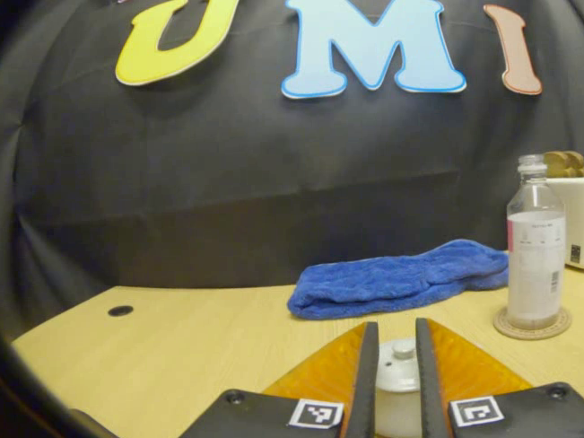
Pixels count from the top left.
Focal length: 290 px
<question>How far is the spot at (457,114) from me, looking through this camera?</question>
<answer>~47.8 cm</answer>
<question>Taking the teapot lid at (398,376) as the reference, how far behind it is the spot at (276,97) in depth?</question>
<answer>~38.3 cm</answer>
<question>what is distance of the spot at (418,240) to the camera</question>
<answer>~51.5 cm</answer>
